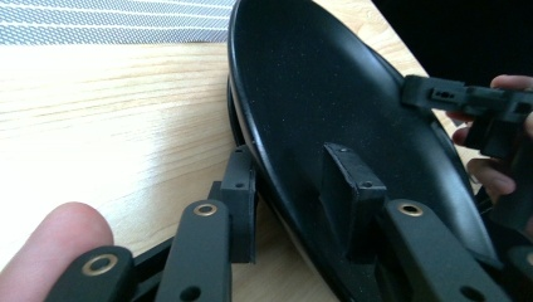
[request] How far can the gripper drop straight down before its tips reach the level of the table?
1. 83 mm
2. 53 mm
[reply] 2
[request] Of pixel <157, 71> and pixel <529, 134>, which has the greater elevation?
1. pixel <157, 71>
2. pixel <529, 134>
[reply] 2
